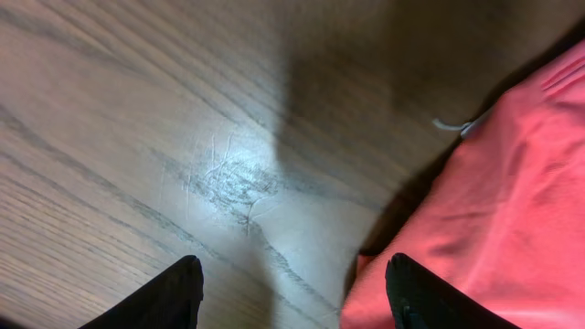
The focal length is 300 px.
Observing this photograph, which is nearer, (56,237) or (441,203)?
(441,203)

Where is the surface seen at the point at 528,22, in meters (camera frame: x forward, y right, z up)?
(0.130, 0.103, 0.063)

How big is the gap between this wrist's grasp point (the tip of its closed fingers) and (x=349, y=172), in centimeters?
7.4

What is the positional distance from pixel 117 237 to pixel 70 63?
3.89 inches

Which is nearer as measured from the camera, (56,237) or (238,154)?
(238,154)

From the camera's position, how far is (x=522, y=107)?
5.38 inches

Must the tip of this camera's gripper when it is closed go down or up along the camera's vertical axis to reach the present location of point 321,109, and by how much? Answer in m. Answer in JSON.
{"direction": "up", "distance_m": 0.061}

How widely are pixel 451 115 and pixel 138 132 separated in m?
0.159

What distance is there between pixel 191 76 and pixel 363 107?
8.6 centimetres

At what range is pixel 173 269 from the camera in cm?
8.0

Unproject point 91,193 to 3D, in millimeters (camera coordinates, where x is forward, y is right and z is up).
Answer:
(169, -116, -16)

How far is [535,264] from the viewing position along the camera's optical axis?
0.163 m

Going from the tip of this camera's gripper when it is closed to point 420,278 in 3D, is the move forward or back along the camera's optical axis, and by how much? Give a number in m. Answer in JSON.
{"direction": "back", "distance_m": 0.021}

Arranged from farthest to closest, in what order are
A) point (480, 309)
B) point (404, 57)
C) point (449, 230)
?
point (449, 230)
point (404, 57)
point (480, 309)

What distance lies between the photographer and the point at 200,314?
7.48 inches

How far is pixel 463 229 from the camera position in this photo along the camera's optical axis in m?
0.159

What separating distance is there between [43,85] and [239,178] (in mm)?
112

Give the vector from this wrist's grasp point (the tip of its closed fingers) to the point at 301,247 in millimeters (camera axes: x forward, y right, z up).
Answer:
(75, 5, -13)

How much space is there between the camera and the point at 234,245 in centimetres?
17.3

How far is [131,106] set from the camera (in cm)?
15.2

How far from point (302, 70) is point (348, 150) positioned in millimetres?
46

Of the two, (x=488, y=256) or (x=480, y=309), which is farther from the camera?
(x=488, y=256)

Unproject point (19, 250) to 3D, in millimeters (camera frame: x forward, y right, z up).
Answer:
(184, -172, -54)

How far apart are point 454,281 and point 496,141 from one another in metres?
0.083

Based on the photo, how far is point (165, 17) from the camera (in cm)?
13.9

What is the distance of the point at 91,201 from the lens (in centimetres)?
17.0

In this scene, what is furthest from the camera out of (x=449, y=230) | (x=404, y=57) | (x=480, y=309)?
(x=449, y=230)
